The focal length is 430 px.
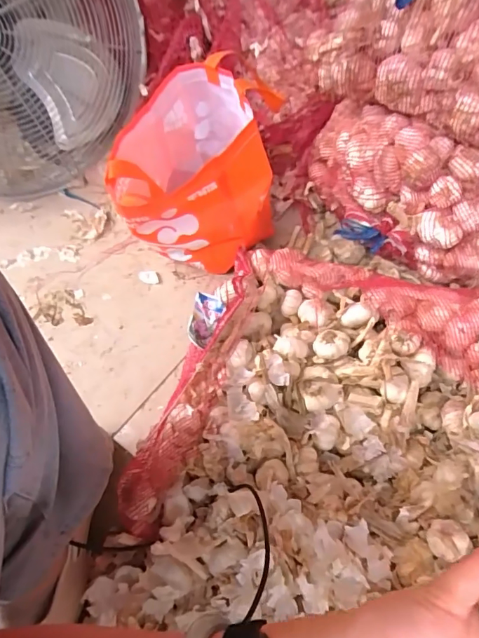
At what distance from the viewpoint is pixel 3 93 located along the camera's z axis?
80.7cm

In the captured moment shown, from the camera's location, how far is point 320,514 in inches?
18.93

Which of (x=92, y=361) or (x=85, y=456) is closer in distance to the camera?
(x=85, y=456)

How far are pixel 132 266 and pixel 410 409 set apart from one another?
1.795 ft

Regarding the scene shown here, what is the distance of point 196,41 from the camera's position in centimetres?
83.7

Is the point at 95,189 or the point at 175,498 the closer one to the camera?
the point at 175,498

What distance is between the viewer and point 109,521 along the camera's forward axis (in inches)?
22.99

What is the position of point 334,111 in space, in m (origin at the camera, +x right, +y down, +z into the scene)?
(0.163, -0.351, 0.754)

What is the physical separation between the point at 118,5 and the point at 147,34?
0.06 m

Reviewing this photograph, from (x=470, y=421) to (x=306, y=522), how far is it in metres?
0.23

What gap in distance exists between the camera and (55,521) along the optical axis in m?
0.46

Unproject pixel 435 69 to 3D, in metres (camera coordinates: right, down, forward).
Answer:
(0.236, -0.299, 0.533)

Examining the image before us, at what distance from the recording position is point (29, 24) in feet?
2.59

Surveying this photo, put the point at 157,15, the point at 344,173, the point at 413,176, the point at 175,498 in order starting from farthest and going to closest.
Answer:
1. the point at 157,15
2. the point at 344,173
3. the point at 413,176
4. the point at 175,498

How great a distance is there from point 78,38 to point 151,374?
1.982ft

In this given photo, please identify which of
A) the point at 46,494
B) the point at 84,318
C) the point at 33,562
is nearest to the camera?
the point at 46,494

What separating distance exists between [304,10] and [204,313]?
633 mm

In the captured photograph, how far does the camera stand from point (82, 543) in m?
0.50

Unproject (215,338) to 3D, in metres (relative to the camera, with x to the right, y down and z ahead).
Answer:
(-0.033, 0.028, 0.605)

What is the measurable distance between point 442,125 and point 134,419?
593 millimetres

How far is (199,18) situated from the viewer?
825 millimetres

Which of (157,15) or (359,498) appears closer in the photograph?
(359,498)

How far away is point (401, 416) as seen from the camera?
541 millimetres
